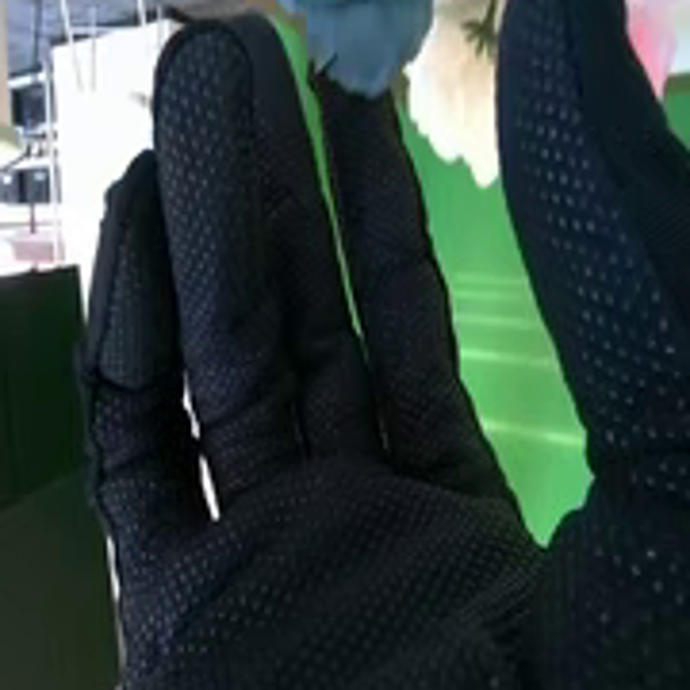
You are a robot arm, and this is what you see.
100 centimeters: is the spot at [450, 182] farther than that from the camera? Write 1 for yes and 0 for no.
0
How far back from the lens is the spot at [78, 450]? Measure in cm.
approx. 56.0 centimeters
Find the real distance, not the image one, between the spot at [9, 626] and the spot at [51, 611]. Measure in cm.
approx. 4.4 centimeters
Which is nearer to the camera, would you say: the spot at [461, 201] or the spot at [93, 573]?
the spot at [93, 573]
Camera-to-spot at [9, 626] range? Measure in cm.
approx. 50.8 centimeters
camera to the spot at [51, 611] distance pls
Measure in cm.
approx. 54.4 centimeters
